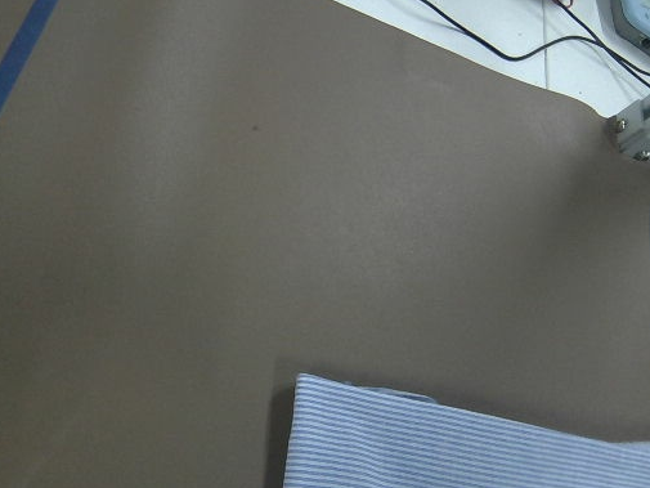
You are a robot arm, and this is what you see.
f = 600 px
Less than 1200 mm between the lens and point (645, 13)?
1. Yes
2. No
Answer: 1. Yes
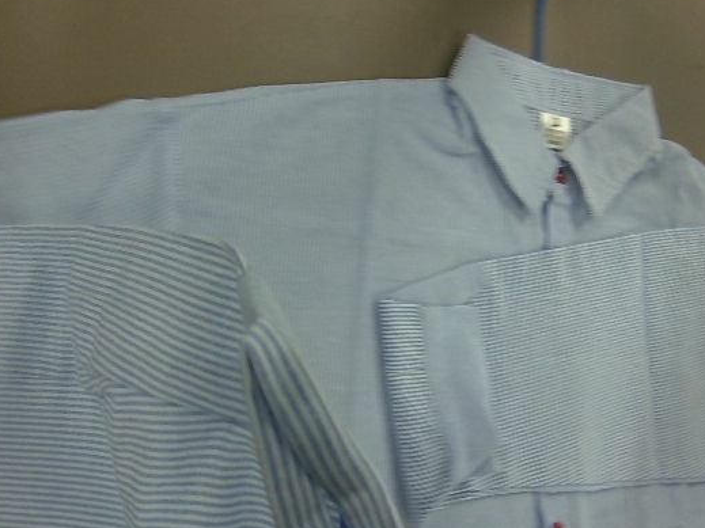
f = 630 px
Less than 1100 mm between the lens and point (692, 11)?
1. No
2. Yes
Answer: 2. Yes
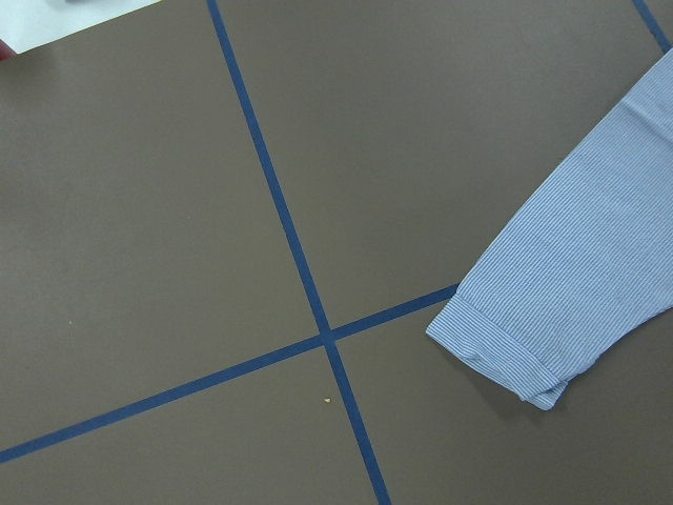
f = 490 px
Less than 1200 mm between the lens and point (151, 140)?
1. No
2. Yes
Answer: 2. Yes
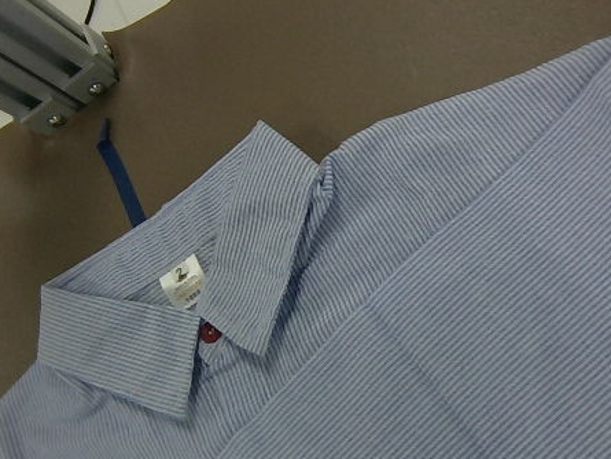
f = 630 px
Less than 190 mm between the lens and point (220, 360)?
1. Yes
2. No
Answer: 2. No
